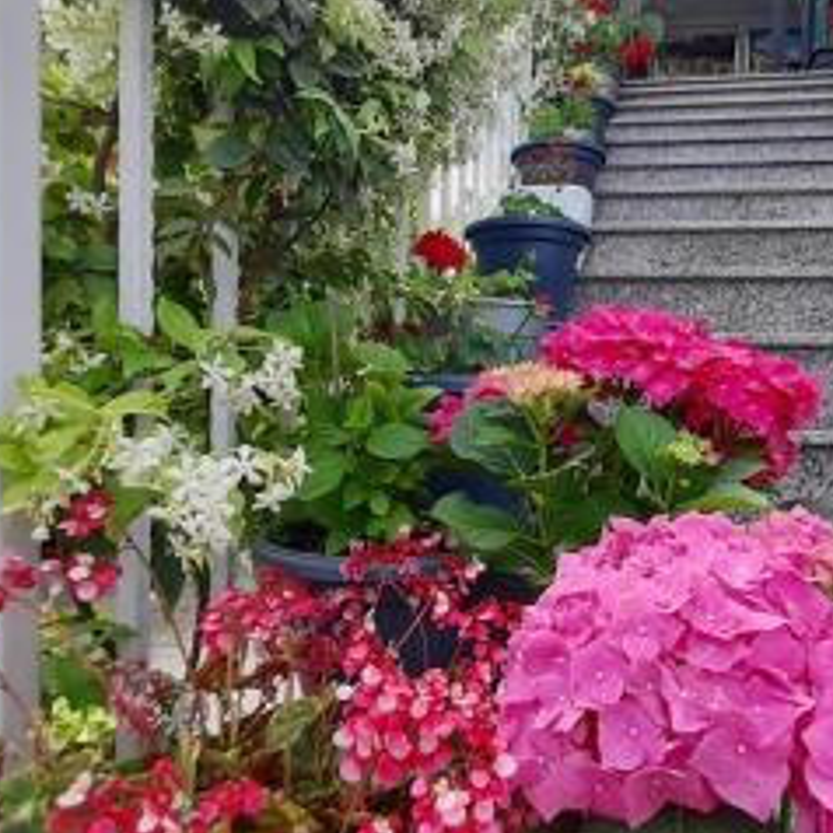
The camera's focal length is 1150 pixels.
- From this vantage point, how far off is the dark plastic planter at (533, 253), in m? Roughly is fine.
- 2.4 meters
